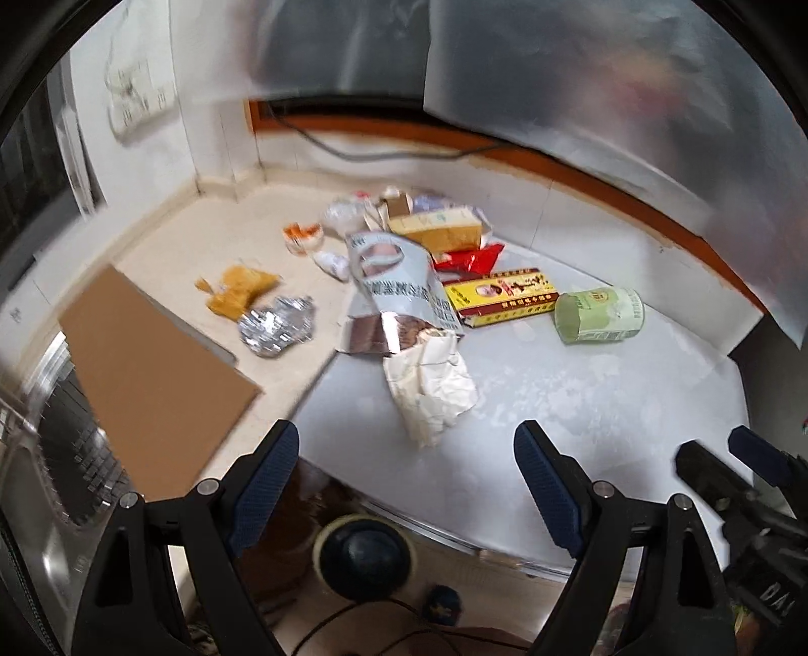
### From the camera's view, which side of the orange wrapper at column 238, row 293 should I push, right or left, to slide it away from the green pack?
right

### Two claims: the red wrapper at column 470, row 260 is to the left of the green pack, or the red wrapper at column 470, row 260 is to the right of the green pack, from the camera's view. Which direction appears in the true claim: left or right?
left

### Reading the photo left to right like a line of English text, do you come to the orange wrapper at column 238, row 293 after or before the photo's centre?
before

